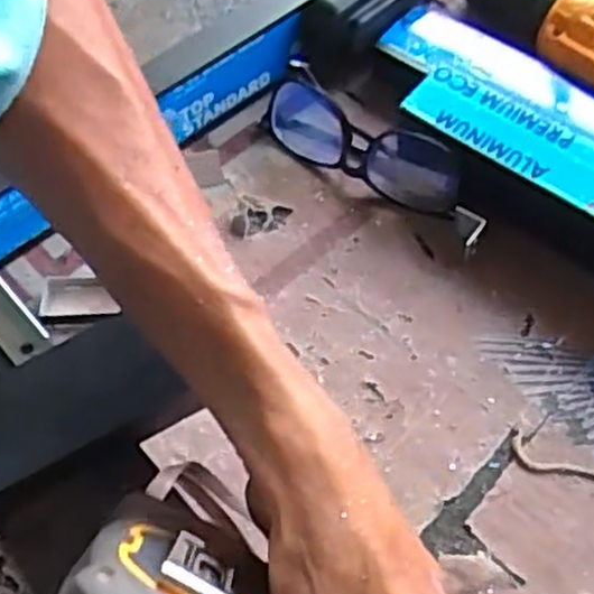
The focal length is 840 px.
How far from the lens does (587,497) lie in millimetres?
399

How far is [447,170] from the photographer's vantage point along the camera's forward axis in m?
0.478

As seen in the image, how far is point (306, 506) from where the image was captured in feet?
0.825

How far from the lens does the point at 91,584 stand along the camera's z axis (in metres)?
0.240

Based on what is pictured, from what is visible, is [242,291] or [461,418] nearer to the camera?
[242,291]

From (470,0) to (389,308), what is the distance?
0.765ft

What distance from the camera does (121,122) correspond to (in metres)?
0.269

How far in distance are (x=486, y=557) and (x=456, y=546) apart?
15 millimetres

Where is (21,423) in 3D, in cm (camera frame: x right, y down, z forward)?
(-12.0, 5.6, 37.0)

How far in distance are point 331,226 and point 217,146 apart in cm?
9.3

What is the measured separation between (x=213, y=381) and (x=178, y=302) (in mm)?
28

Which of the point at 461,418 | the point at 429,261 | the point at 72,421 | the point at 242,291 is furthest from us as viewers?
the point at 429,261

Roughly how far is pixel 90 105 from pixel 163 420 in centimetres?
14.6

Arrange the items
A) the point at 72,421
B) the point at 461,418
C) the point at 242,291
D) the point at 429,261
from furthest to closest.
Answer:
the point at 429,261, the point at 461,418, the point at 72,421, the point at 242,291

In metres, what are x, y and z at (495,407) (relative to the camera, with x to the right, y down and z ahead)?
(0.103, 0.057, 0.426)

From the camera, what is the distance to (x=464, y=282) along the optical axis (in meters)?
0.468

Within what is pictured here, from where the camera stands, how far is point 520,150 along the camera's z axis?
0.460m

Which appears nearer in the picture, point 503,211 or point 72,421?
point 72,421

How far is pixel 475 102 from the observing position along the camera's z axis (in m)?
0.477

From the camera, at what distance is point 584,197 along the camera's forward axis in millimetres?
437

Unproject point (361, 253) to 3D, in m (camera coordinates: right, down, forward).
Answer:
(0.037, -0.024, 0.483)

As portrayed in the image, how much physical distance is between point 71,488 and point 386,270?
0.678 ft

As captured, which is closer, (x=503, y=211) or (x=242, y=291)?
(x=242, y=291)
